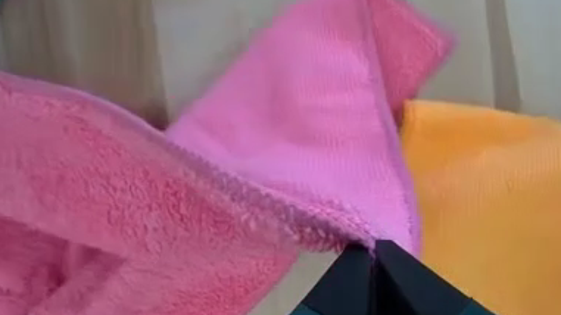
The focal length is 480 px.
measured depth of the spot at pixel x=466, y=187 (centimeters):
23.4
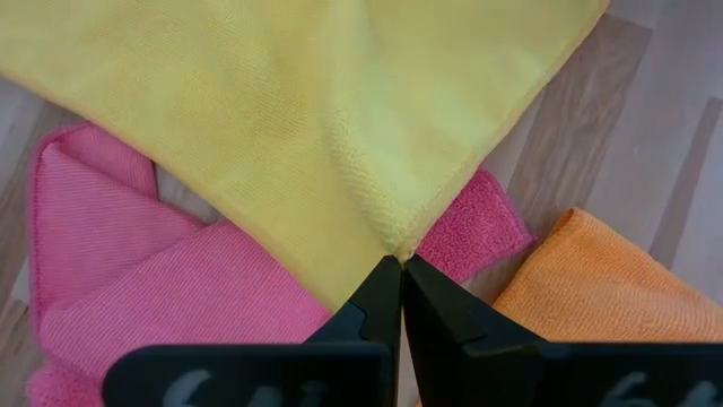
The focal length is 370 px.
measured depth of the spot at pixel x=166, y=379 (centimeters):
3.6
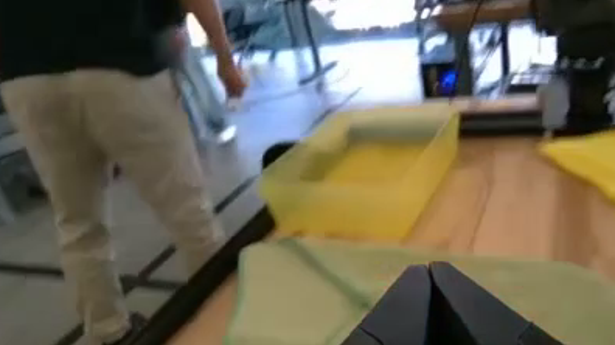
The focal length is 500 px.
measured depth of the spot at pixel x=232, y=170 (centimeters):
327.1
